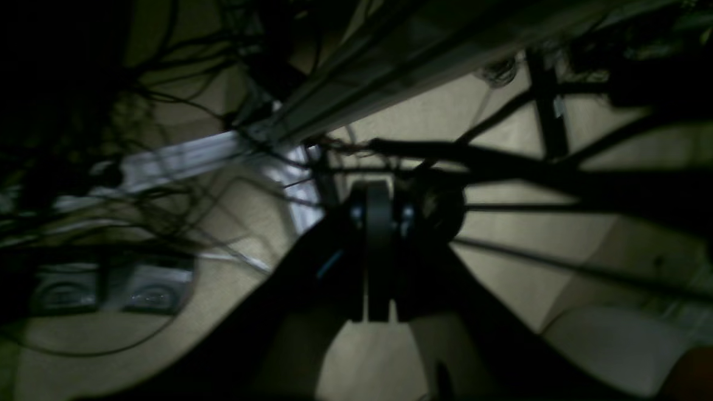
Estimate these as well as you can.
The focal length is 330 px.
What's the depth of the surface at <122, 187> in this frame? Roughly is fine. 55 cm
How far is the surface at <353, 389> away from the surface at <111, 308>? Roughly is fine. 56 cm
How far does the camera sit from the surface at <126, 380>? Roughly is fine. 63 cm
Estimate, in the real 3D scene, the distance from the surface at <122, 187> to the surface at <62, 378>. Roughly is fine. 37 cm
